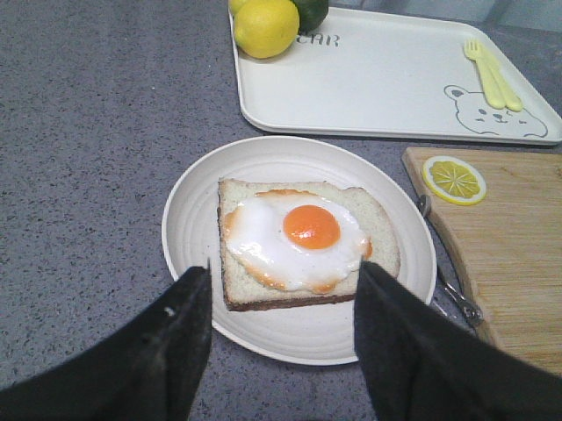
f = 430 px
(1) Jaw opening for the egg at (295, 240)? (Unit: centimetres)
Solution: Probably around 9.0 centimetres.
